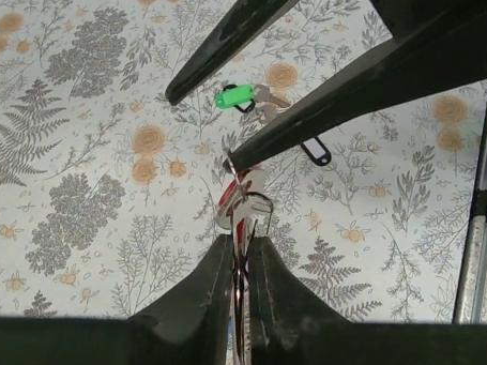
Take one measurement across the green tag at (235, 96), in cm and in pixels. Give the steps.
Real size ≈ 4.8 cm
Edge pixels: (215, 102), (253, 91)
Apparent size = √((253 − 215)² + (102 − 91)²) = 40 px
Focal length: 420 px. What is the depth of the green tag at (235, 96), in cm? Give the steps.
Distance = focal length × real size / apparent size = 420 × 4.8 / 40 = 50.4 cm
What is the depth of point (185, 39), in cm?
55.4
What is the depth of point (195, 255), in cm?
43.7
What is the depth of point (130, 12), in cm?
58.1
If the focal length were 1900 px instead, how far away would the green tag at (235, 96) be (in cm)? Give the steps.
Distance = focal length × real size / apparent size = 1900 × 4.8 / 40 = 228.0 cm
